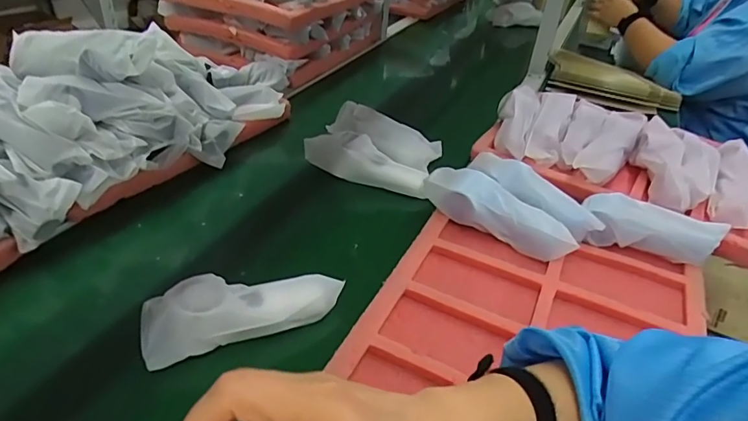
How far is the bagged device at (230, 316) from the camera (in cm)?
50.1
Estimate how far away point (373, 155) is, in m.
0.764
